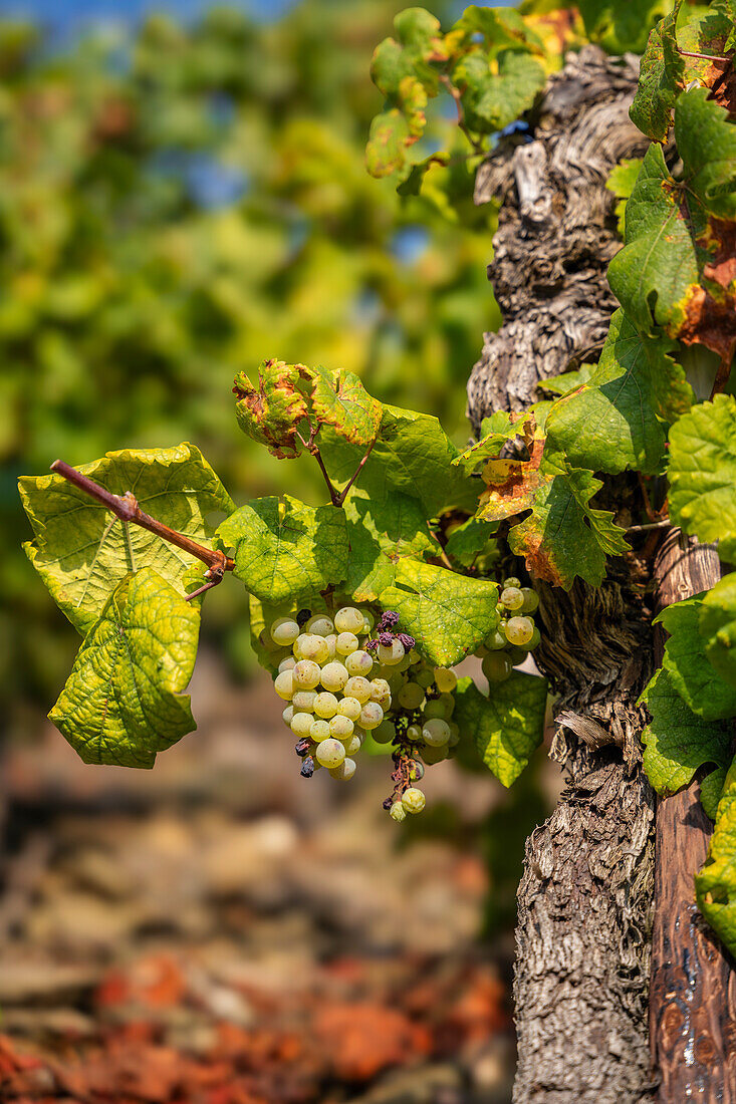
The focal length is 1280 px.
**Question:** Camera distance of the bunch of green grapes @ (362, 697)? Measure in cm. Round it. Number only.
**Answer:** 65

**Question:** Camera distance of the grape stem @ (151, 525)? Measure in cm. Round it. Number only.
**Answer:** 63

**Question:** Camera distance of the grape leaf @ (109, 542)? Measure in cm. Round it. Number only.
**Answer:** 68

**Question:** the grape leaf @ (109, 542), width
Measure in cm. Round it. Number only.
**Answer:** 11

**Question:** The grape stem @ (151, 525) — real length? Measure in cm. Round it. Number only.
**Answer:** 10

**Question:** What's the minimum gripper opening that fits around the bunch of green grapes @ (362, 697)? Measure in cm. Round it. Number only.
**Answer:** 8

